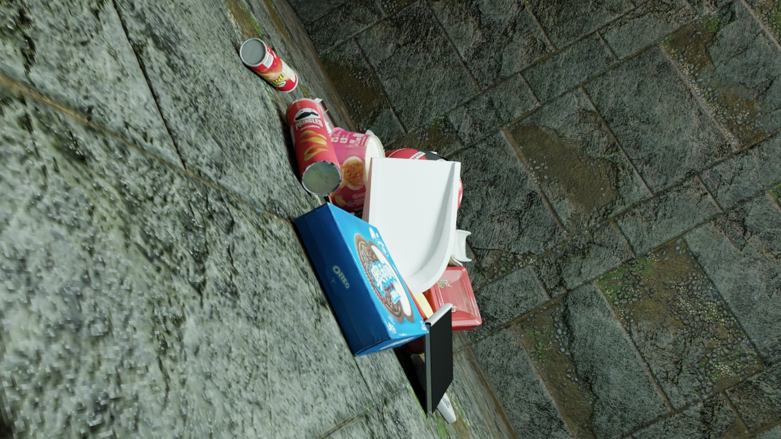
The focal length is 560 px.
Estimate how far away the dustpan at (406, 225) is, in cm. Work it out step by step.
Opposite edges: (414, 159), (415, 294)
Physical size across the line of sight ≈ 25.7 cm
Size in the image = √((415 − 414)² + (294 − 159)²) = 135 px
Distance from the camera = focal length × physical size / size in the image = 560 × 25.7 / 135 = 106.6 cm
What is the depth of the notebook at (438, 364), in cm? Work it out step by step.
Opposite edges: (436, 311), (436, 409)
Physical size across the line of sight ≈ 17.5 cm
Size in the image = 409 − 311 = 98 px
Distance from the camera = focal length × physical size / size in the image = 560 × 17.5 / 98 = 100.0 cm
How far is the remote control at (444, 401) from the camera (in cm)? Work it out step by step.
Opposite edges: (411, 354), (454, 422)
Physical size across the line of sight ≈ 15.0 cm
Size in the image = √((454 − 411)² + (422 − 354)²) = 80 px
Distance from the camera = focal length × physical size / size in the image = 560 × 15.0 / 80 = 105.0 cm
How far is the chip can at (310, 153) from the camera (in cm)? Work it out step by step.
Opposite edges: (303, 98), (324, 196)
Physical size across the line of sight ≈ 17.9 cm
Size in the image = √((324 − 303)² + (196 − 98)²) = 100 px
Distance from the camera = focal length × physical size / size in the image = 560 × 17.9 / 100 = 100.2 cm
